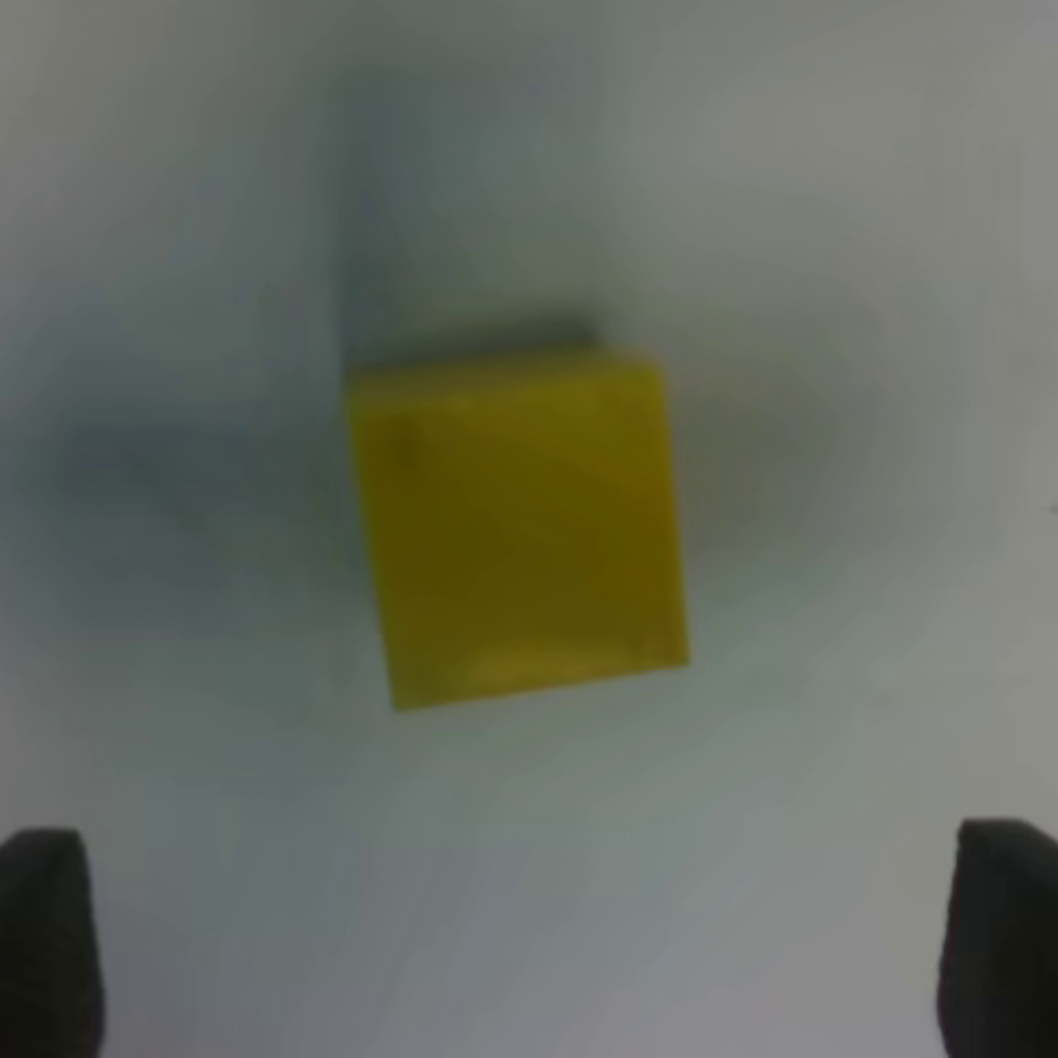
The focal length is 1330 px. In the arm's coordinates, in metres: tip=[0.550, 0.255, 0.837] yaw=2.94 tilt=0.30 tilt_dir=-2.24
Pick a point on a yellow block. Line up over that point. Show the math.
Yellow block: at (512, 472)
Going straight down, the gripper lands at: (483, 714)
Gap right in the picture ≈ 0.001 m
Gap up in the picture ≈ 0.033 m
Picture right, in the arm's axes = (cos(yaw), sin(yaw)) = (cos(2.94), sin(2.94)) = (-0.980, 0.200)
Picture up, in the arm's axes = (-sin(yaw), cos(yaw)) = (-0.200, -0.980)
Move = gap right × picture right + gap up × picture up = 0.001 × (-0.980, 0.200) + 0.033 × (-0.200, -0.980) = (-0.008, -0.032) m
Goal = tip + move = (0.550, 0.255) + (-0.008, -0.032) = (0.542, 0.223) m
Distance to move = √((-0.008)² + (-0.032)²) = 0.033 m
Lined up before moving (within 0.02 m)? 0.033 ≥ 0.02, so no
